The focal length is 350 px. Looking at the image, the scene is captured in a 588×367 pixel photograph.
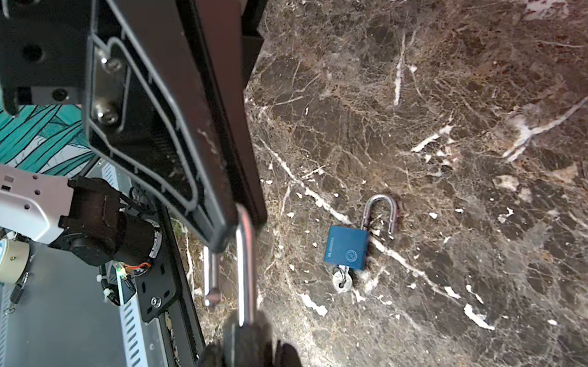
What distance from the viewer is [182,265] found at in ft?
1.518

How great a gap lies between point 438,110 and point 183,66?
12.40 inches

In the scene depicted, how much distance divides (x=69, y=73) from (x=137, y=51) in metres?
0.042

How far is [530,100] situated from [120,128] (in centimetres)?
33.1

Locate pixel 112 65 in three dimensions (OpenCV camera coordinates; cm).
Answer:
(-6.0, -3.7, 10.6)

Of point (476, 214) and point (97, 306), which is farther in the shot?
point (97, 306)

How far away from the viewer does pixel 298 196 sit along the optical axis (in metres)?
0.408

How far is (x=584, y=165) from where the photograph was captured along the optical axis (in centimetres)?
29.0

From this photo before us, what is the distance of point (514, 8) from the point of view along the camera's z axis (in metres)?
0.356

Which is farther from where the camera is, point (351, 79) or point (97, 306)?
point (97, 306)

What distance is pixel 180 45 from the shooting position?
0.097 metres

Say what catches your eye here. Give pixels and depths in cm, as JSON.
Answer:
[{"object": "padlock", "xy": [243, 332], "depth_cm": 8.6}, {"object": "shackle", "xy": [246, 251], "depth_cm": 9.1}]

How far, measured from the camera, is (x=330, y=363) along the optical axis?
0.330 m

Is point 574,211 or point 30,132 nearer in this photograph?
point 574,211

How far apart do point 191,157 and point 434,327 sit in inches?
10.70

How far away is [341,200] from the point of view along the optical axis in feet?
1.245

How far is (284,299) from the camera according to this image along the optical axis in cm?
37.3

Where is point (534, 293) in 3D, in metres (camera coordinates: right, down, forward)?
(0.166, 0.071, 0.280)
